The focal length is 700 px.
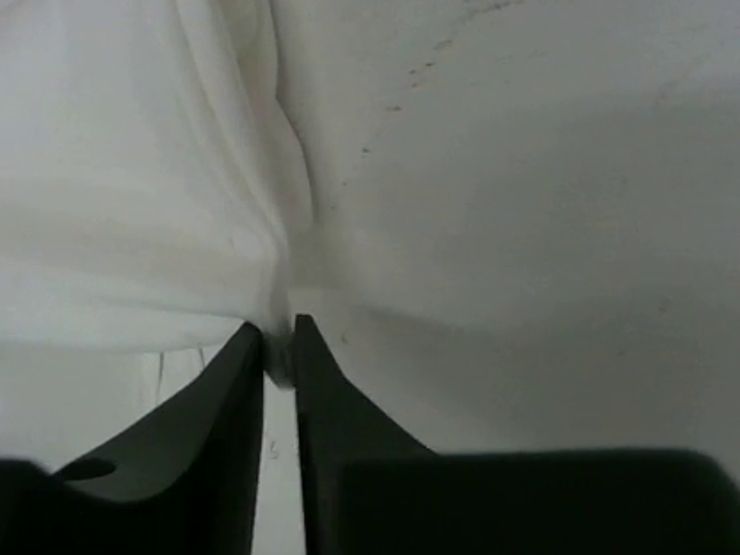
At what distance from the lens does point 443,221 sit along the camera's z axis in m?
0.15

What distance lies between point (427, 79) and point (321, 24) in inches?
1.13

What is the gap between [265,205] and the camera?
16.0cm

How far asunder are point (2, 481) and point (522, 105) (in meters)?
0.12

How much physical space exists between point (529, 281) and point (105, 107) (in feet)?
0.39

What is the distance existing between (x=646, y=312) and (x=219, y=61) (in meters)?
0.10

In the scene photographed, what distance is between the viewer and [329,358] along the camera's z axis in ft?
0.39

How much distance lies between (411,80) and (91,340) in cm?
12.8

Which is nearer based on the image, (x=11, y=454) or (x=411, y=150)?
(x=411, y=150)

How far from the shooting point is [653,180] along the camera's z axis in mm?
123

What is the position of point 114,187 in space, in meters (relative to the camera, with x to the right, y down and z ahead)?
(-0.072, -0.025, 0.190)

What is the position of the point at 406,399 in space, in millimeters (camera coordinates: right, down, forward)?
(8, 28, 168)

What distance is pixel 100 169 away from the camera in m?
0.19

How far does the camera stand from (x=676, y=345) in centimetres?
12.9

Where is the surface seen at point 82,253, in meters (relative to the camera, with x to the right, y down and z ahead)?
(-0.085, -0.007, 0.200)

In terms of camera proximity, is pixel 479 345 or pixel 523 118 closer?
pixel 523 118

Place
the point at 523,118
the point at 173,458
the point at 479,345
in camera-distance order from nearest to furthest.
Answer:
the point at 173,458 < the point at 523,118 < the point at 479,345

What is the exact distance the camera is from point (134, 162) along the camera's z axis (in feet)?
0.60

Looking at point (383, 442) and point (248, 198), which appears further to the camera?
point (248, 198)

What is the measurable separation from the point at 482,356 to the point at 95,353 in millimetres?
149

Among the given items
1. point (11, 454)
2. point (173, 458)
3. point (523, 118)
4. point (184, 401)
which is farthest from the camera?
point (11, 454)

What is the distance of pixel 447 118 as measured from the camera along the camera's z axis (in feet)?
0.46

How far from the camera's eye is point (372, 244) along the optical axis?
160 mm
